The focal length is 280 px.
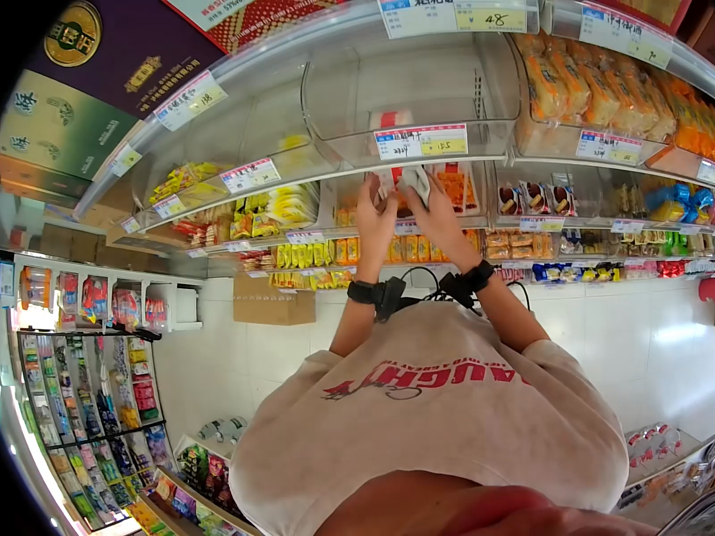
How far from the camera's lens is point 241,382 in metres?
2.22

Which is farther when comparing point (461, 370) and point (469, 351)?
point (469, 351)

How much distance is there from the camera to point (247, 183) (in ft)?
1.27

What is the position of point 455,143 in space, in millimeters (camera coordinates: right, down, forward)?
(108, -144, 275)

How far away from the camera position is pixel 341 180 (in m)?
0.75

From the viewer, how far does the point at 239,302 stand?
5.264 feet

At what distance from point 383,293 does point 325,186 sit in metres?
0.33

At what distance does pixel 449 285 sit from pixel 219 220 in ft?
2.31

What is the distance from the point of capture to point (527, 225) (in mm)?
490

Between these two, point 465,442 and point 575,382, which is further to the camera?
point 575,382

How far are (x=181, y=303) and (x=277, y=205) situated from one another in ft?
6.83

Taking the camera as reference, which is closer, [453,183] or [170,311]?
[453,183]

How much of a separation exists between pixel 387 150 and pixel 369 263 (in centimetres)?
19.6

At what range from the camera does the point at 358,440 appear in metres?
0.21

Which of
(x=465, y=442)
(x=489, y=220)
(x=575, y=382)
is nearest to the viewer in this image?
(x=465, y=442)

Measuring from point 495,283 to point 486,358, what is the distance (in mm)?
138

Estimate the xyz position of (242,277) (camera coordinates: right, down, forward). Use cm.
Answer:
(-74.6, 6.0, 167.2)

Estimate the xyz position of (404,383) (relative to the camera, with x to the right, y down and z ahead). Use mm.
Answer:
(52, 132, 292)

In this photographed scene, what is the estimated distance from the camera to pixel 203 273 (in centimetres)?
217.2

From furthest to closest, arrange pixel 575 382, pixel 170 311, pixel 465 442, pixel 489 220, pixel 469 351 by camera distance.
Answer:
pixel 170 311, pixel 489 220, pixel 469 351, pixel 575 382, pixel 465 442

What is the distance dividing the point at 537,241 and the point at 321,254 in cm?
71.9

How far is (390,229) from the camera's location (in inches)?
17.77

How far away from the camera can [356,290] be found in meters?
0.46
